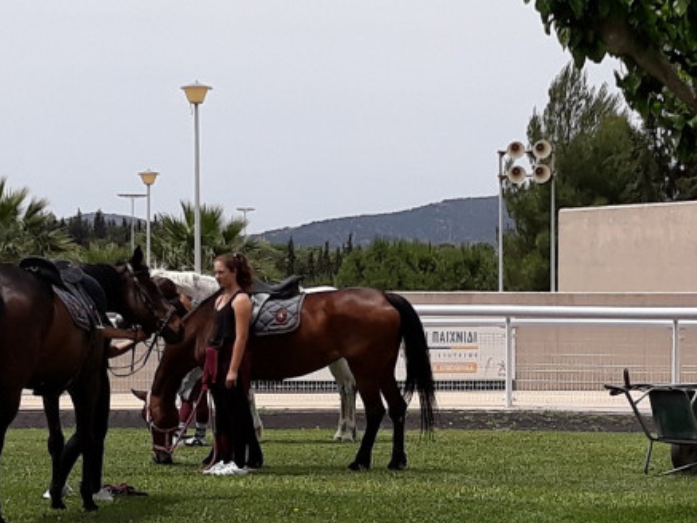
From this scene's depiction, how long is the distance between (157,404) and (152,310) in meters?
2.62

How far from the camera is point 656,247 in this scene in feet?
113

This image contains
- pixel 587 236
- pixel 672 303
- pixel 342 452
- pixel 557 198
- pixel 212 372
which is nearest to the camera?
pixel 212 372

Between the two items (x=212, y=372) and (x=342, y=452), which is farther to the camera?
(x=342, y=452)

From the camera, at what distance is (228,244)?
4055cm

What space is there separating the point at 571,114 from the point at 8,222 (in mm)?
36676

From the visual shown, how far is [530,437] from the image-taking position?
17.9m

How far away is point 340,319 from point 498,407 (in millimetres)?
7945

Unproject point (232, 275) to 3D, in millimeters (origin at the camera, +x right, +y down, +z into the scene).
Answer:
(-981, 114, 13303)

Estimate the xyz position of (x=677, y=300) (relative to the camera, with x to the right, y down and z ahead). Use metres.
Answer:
(5.65, 0.67, 27.30)

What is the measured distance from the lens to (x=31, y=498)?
1152cm

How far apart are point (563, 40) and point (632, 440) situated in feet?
28.5

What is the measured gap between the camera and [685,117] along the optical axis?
1121 centimetres

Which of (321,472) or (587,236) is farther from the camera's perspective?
(587,236)

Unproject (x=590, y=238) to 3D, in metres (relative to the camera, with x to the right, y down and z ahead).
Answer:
(5.51, -0.52, 36.04)

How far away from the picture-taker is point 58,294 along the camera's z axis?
1052cm

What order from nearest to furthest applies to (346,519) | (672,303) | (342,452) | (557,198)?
(346,519)
(342,452)
(672,303)
(557,198)

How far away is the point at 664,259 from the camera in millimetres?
34218

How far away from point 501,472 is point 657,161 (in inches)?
2006

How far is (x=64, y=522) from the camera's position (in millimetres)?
10277

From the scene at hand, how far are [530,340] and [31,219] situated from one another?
18240mm

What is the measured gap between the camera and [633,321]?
851 inches

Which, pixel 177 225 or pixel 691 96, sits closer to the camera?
pixel 691 96
